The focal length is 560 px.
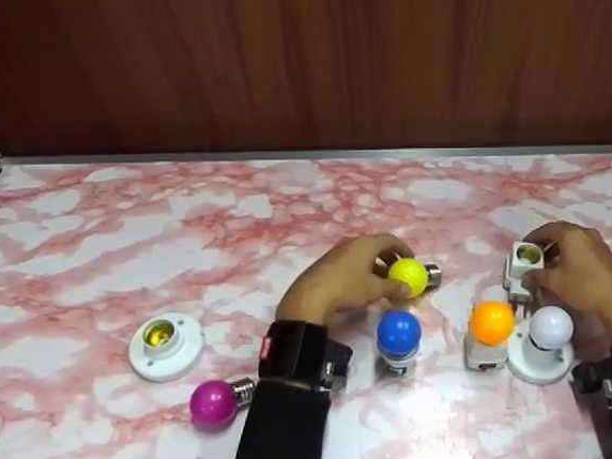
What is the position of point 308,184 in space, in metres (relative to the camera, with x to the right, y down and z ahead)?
(0.005, -0.061, 0.778)

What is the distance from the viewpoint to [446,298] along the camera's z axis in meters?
0.637

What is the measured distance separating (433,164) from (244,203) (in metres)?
0.259

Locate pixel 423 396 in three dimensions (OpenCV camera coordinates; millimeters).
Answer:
(121, 174, 572)

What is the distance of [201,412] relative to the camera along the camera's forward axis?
57.1cm

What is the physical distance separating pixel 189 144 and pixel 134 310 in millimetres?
275

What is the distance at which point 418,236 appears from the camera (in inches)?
27.58

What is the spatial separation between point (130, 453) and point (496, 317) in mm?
376

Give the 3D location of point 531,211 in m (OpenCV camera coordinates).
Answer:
(0.293, -0.026, 0.700)

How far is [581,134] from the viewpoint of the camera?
0.784 metres

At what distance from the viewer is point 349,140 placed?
2.715 ft

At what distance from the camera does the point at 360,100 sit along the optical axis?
2.551ft

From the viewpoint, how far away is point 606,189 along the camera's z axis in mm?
709

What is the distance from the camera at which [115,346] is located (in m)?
0.663

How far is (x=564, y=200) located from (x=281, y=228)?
1.231ft

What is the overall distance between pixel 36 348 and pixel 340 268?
1.135 ft

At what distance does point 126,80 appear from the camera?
0.784 metres
